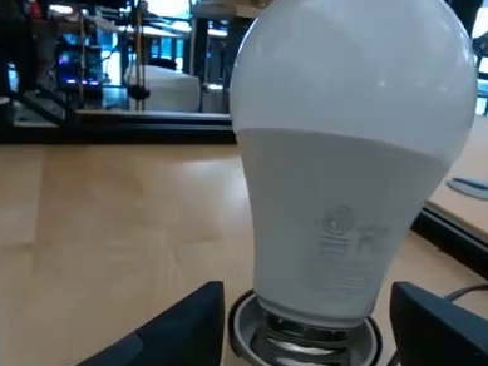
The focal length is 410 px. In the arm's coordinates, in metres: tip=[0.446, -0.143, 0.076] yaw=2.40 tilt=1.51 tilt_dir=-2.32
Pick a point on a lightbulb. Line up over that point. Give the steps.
Lightbulb: pixel (348, 174)
Where the gripper would land: below the picture
Offset right in the picture ≈ 0.000 m
Offset up in the picture ≈ -0.016 m, after correcting for the viewing angle (in raw pixels, the point is above the landing spot)
Picture right, in the arm's axes = (cos(yaw), sin(yaw)) = (cos(2.40), sin(2.40)) = (-0.737, 0.675)
Picture up, in the arm's axes = (-sin(yaw), cos(yaw)) = (-0.675, -0.737)
Move = offset right * picture right + offset up * picture up = 0.000 * (-0.737, 0.675) + (-0.016) * (-0.675, -0.737) = (0.011, 0.012) m
Goal = tip + move = (0.446, -0.143) + (0.011, 0.012) = (0.457, -0.131) m
Length of the move = sqrt(0.011^2 + 0.012^2) = 0.016 m
Lined up to begin with (within 0.02 m)? 0.016 < 0.02, so yes
